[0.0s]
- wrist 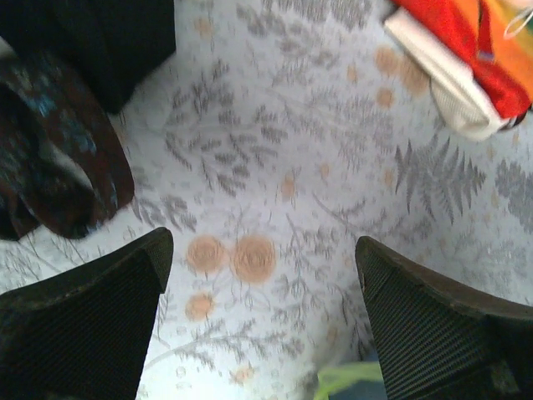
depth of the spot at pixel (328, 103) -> Maybe 303 mm.
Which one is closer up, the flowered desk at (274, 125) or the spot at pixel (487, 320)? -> That's the spot at pixel (487, 320).
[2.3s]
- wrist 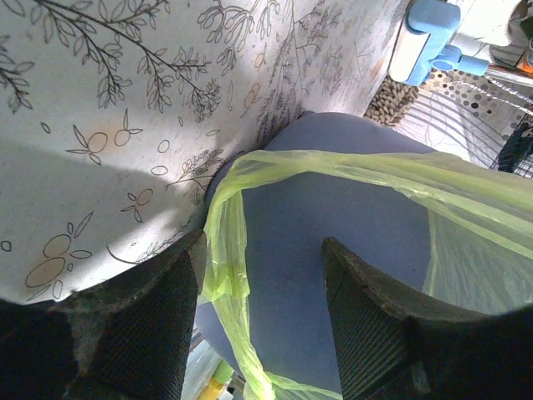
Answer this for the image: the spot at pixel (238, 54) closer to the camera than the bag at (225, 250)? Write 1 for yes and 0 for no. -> 1
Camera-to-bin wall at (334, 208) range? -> Looks like 157 mm.
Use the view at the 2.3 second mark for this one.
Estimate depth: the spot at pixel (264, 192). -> Close to 163 mm.
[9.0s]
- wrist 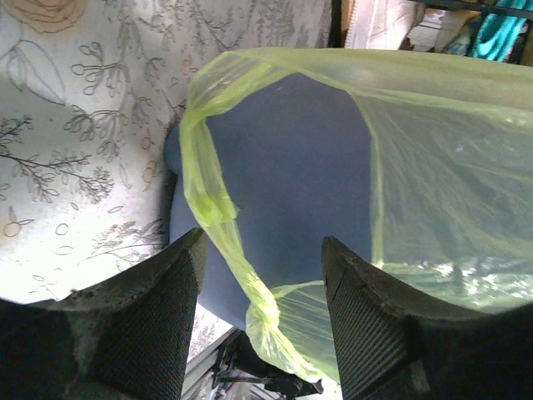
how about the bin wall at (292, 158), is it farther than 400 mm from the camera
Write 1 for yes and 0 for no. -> 0
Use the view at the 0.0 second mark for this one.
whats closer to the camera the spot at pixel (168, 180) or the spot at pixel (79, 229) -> Closer: the spot at pixel (79, 229)
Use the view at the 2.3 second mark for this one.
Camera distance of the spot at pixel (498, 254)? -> The camera is 134 mm from the spot at pixel (498, 254).
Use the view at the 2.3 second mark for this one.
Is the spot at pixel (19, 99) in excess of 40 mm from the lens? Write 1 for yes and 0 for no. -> 1
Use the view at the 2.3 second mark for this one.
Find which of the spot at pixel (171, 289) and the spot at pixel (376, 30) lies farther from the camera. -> My answer is the spot at pixel (376, 30).
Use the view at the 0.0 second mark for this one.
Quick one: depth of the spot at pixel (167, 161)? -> Around 240 mm.
